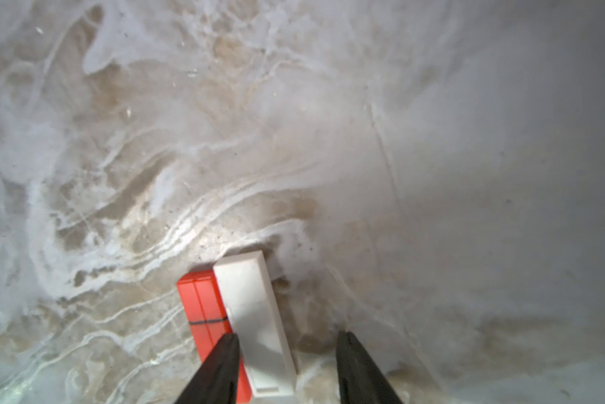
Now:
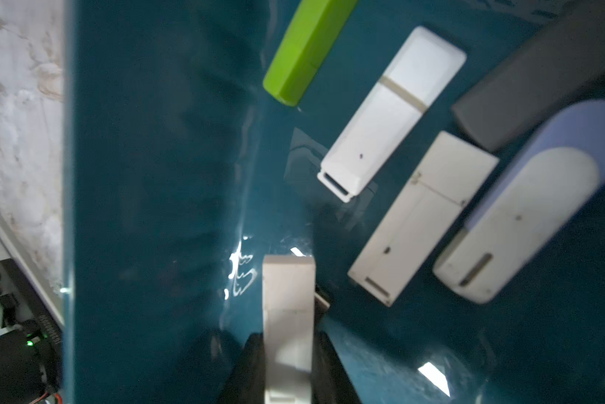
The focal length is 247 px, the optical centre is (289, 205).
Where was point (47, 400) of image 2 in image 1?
out of view
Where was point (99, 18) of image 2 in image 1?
out of view
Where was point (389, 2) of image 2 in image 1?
out of view
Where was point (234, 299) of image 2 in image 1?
out of view
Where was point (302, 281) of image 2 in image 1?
moved
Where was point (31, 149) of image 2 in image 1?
out of view
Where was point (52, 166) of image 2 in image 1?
out of view
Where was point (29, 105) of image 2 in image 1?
out of view
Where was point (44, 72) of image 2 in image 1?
out of view
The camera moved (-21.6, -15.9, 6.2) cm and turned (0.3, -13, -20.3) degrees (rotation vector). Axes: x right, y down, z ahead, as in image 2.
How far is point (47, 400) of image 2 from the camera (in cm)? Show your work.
Match in image 1: out of view, so can't triangulate
Depth ≈ 22.1 cm
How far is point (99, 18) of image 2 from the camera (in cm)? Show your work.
Match in image 1: out of view, so can't triangulate
Depth ≈ 6.0 cm
